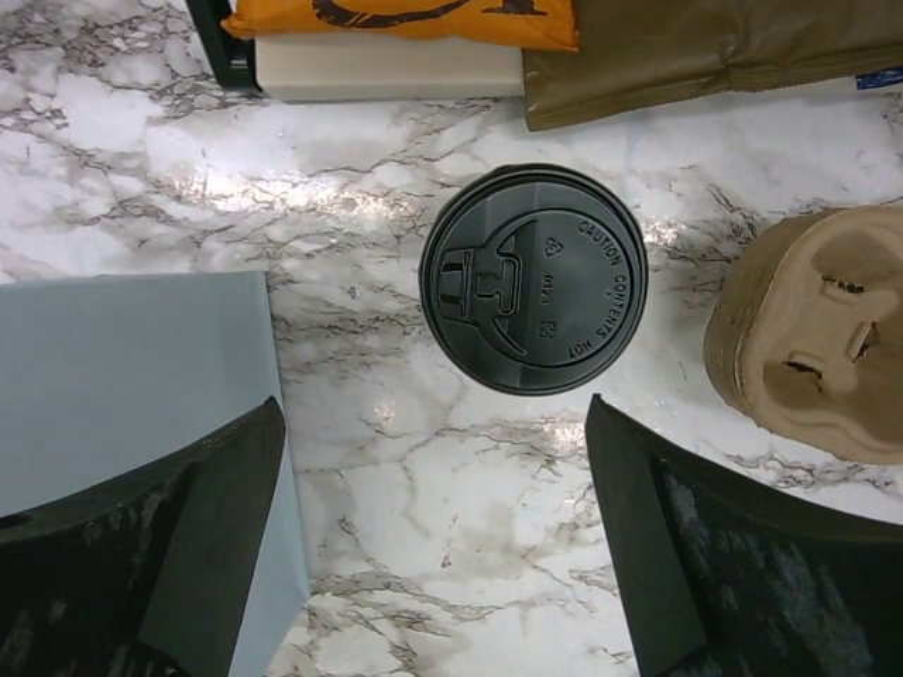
[INFO] the black lid @ (534, 271)/the orange chip packet @ (538, 24) farther from lens: the orange chip packet
[INFO] the black lid @ (534, 271)_width: 3.3 inches
